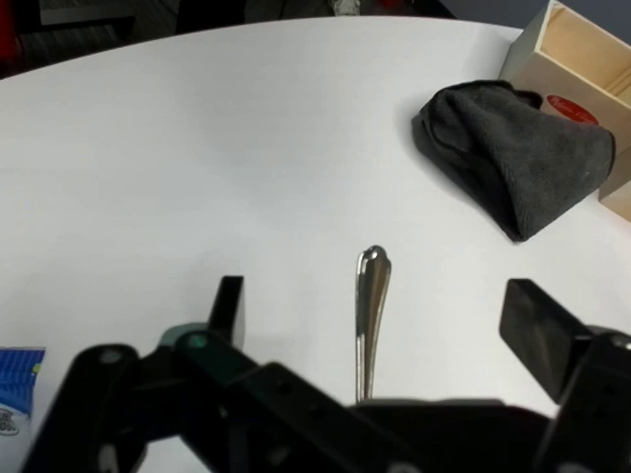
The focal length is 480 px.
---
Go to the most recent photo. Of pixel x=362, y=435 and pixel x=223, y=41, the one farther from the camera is pixel x=223, y=41.
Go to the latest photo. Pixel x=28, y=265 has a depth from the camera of 24 centimetres.
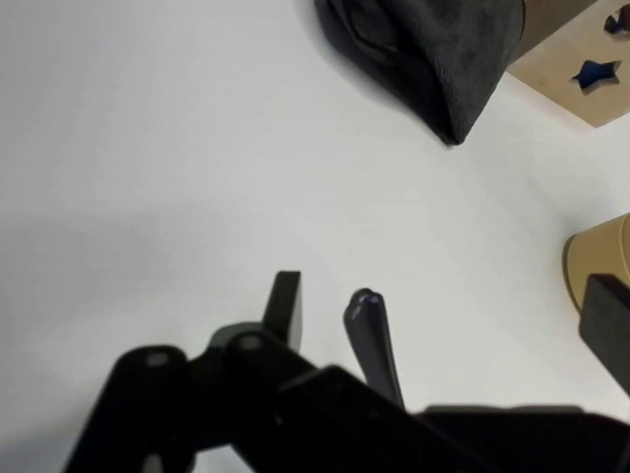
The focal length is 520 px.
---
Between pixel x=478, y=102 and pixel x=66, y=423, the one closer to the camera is pixel x=66, y=423.
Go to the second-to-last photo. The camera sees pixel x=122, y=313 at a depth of 25 centimetres.
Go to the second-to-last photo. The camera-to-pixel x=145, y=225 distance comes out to 28 centimetres.
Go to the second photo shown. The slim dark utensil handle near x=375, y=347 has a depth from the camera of 17 centimetres.
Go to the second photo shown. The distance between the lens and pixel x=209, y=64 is 28 centimetres.
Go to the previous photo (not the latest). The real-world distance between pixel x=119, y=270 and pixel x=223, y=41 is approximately 23 centimetres.
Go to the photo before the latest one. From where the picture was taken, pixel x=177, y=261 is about 28 centimetres away.
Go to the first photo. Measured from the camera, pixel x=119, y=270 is 26 centimetres away.
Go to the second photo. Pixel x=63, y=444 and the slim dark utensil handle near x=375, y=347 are 12 centimetres apart.
